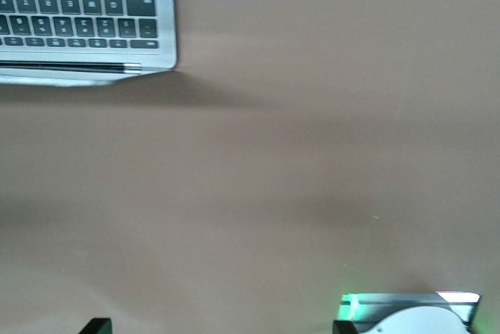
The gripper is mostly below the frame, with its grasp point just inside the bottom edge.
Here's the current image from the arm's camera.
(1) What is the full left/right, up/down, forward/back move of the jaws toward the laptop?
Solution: 161 mm to the left, 191 mm up, 202 mm forward.
